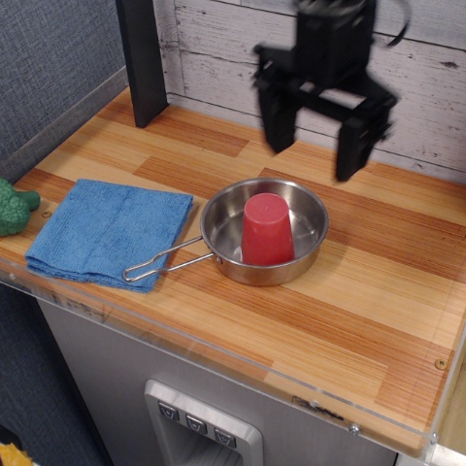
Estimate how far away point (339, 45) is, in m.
0.337
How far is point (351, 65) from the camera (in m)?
0.359
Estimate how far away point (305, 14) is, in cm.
32.3
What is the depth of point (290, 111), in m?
0.406
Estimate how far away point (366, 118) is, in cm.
34.9
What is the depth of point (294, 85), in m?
0.386
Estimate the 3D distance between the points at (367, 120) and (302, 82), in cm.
4.7
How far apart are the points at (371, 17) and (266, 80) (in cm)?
7.6
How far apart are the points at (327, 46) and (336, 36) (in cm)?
0.8
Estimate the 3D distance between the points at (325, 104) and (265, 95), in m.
0.042
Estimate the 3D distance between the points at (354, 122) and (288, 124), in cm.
7.3
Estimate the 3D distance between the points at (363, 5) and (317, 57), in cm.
3.9
